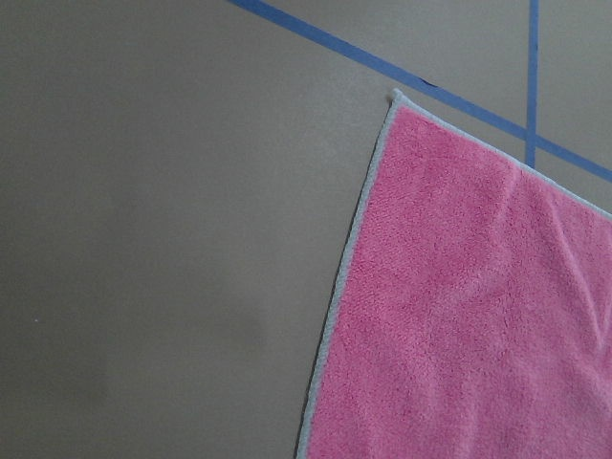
Question: What distance separates point [286, 333] from the camera? Reply in plain English.
Answer: The depth of point [286, 333] is 0.232m.

Question: Depth to point [274, 334], please. Reply in plain English.
Answer: Point [274, 334] has a depth from the camera of 0.229m.

Question: In this picture, how far from the camera is point [402, 347]? Reply in plain English.
Answer: Point [402, 347] lies at roughly 0.251m from the camera.

Question: Which sits closer to the camera, point [512, 56] or point [265, 85], in this frame? Reply in plain English.
Answer: Out of point [512, 56] and point [265, 85], closest to the camera is point [265, 85].

